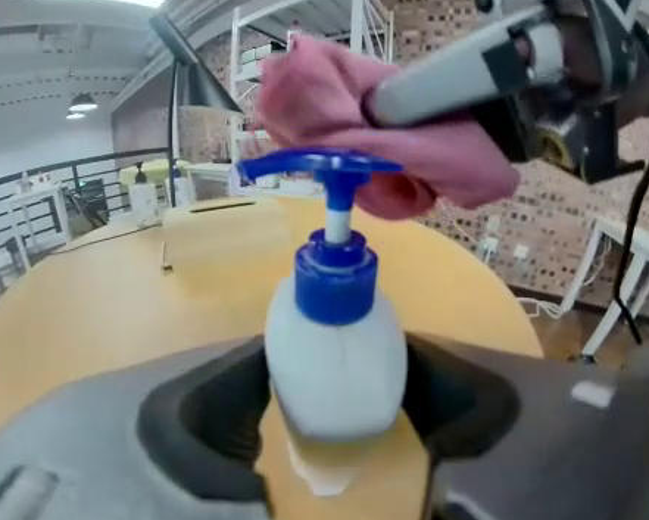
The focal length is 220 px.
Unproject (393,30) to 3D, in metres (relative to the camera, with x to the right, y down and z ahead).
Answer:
(0.480, -1.527, 0.983)

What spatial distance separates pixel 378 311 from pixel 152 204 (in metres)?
0.644

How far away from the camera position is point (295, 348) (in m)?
0.076

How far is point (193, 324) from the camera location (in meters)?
0.249

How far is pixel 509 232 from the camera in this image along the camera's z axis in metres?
1.229

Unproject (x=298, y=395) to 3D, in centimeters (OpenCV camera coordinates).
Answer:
(-0.9, 4.9, 7.4)

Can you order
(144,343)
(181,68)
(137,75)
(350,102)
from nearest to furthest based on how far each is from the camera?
(350,102)
(144,343)
(181,68)
(137,75)

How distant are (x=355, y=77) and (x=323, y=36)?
1957 mm

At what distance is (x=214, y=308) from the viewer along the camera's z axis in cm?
27.8

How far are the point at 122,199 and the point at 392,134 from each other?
3921mm

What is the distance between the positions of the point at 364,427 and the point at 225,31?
3164 millimetres

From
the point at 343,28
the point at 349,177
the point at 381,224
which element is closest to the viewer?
the point at 349,177

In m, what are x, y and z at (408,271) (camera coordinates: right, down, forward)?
(0.146, 0.023, 0.377)

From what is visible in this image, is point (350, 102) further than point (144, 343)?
No

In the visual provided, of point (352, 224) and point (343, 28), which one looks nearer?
point (352, 224)

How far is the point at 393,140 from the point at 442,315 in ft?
0.870

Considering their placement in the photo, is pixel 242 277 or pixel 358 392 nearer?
pixel 358 392

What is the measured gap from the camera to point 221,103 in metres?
0.362

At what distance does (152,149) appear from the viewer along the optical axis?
8.150ft

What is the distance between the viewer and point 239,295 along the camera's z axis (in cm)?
30.5

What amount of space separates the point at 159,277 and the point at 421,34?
183.6 centimetres

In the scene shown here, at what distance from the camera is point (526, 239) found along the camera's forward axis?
1187 mm

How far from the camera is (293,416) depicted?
7.6 centimetres
